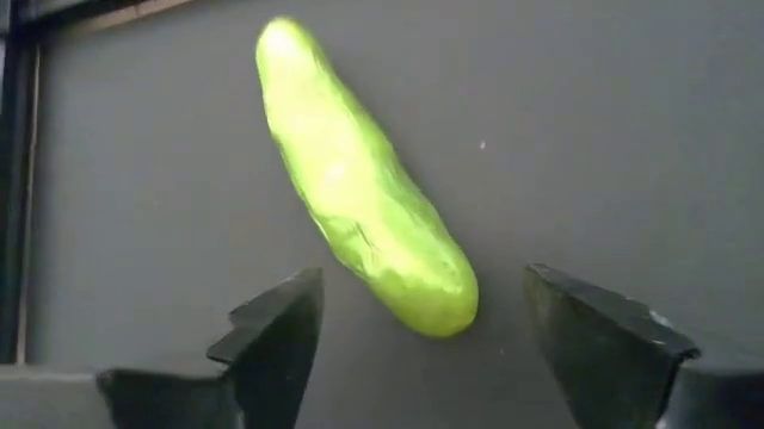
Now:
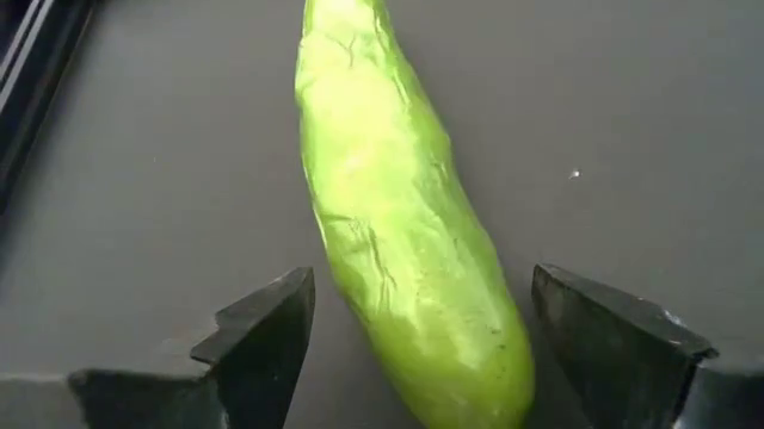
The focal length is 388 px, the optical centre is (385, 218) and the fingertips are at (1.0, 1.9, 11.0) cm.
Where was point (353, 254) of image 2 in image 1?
[348, 239]
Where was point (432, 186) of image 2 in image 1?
[387, 181]
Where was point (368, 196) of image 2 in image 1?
[347, 197]
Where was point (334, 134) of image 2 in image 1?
[312, 158]
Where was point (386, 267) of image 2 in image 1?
[372, 243]
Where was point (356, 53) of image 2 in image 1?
[308, 94]
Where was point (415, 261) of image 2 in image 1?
[392, 235]
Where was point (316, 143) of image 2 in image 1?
[301, 167]
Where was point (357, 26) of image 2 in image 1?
[304, 74]
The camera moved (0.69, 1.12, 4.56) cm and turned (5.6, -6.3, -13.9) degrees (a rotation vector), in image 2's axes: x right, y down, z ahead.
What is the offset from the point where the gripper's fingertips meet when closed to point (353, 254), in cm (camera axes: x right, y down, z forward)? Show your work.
In image 1: (348, 239)
Lens distortion: small
Without the rotation = (348, 239) rotated by (-5.6, 6.3, 13.9) degrees = (382, 272)
Parallax in x = 382 − 353 = 29 px
Pixels from centre = 382 − 385 = -3 px
Depth = (focal length × move right − pixels from centre × move ahead) / parallax = (388 × 0.69 − (-3) × 4.56) / 29 = (267.72 − (-13.68)) / 29 = 281.4 / 29 = 9.7 cm
Right of the camera = (x − centre x) × depth / focal length = (353 − 385) × 9.7 / 388 = -0.8 cm
Down from the camera = (y − centre y) × depth / focal length = (254 − 218) × 9.7 / 388 = 0.9 cm
From the fingertips = (right, down, depth) − fingertips = (-0.8, 0.9, 9.7) − (1.0, 1.9, 11.0) = (-1.8, -1.0, -1.3) cm
Between the fingers? maybe
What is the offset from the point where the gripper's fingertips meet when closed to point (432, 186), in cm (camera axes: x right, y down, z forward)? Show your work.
In image 1: (387, 181)
Lens distortion: small
Without the rotation = (387, 181) rotated by (-5.6, 6.3, 13.9) degrees = (434, 225)
Parallax in y = 225 − 186 = 39 px
Pixels from centre = 225 − 218 = 7 px
Depth = (focal length × move down − pixels from centre × move ahead) / parallax = (388 × 1.12 − 7 × 4.56) / 39 = (434.56 − 31.92) / 39 = 402.64 / 39 = 10.3 cm
Right of the camera = (x − centre x) × depth / focal length = (432 − 385) × 10.3 / 388 = 1.2 cm
Down from the camera = (y − centre y) × depth / focal length = (186 − 218) × 10.3 / 388 = -0.8 cm
From the fingertips = (right, down, depth) − fingertips = (1.2, -0.8, 10.3) − (1.0, 1.9, 11.0) = (0.2, -2.7, -0.7) cm
Between the fingers? no
